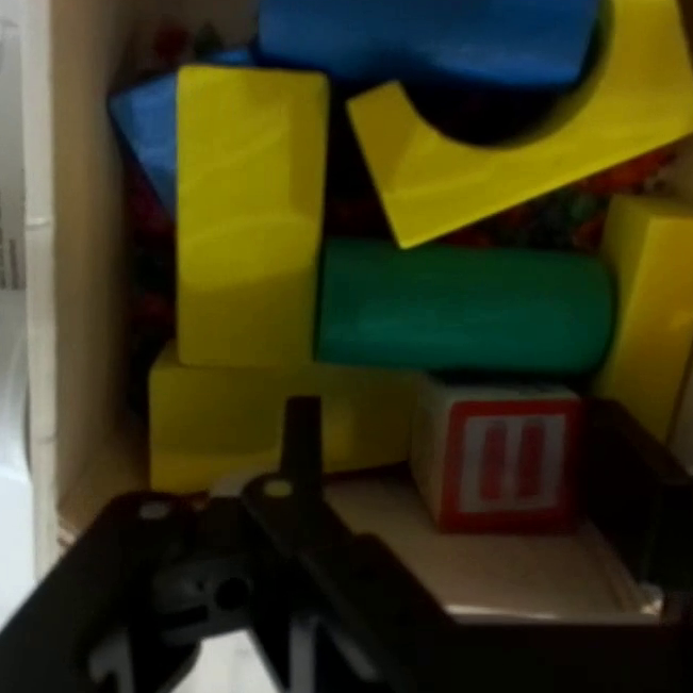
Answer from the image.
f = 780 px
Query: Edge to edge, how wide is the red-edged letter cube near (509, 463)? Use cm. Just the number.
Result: 3.4
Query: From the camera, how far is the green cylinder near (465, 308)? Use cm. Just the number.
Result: 15.6
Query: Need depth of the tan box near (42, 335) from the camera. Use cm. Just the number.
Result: 13.1
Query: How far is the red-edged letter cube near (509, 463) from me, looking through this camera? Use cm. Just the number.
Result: 15.7
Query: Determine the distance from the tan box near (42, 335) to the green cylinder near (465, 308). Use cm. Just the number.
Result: 8.0
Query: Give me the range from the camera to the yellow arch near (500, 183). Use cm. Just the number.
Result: 14.6
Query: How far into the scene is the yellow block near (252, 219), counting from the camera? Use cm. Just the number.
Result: 14.9
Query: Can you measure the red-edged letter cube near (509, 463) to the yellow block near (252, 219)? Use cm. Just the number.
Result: 7.0
